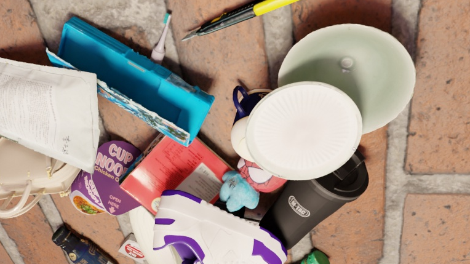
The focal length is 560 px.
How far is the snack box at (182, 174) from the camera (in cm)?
93.5
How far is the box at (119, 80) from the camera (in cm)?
83.0
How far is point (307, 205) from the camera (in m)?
0.86
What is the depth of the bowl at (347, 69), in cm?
75.0
